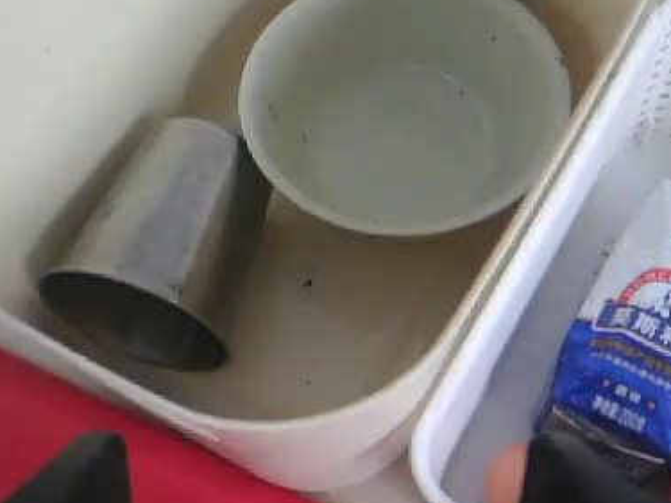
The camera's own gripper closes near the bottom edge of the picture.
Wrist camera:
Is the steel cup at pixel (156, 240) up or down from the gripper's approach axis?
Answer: down
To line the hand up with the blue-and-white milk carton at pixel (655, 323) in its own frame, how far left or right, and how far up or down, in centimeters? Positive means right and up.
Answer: 11.5, -5.5
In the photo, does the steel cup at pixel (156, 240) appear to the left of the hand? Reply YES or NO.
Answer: YES
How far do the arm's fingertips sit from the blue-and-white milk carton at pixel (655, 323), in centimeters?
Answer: 21.5
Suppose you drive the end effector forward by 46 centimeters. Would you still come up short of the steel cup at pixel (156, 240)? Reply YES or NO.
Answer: NO
